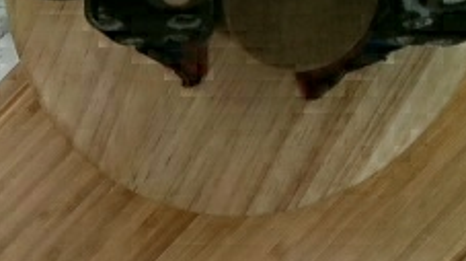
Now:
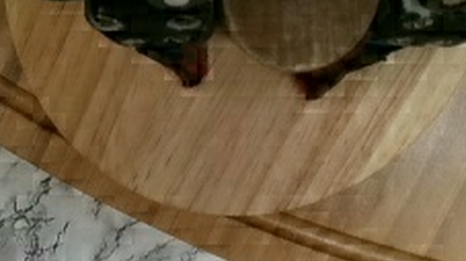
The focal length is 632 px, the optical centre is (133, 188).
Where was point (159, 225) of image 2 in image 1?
out of view
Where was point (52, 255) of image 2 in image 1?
out of view
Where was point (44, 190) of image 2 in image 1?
out of view
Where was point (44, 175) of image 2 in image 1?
out of view
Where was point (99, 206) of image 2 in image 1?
out of view
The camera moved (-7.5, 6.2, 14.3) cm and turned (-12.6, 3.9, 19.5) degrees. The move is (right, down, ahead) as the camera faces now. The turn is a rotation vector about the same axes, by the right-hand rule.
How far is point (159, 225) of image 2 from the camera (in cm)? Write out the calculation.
In image 1: out of view, so can't triangulate
Estimated depth ≈ 24.8 cm
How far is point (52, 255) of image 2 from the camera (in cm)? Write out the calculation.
In image 1: out of view, so can't triangulate
Estimated depth ≈ 27.5 cm
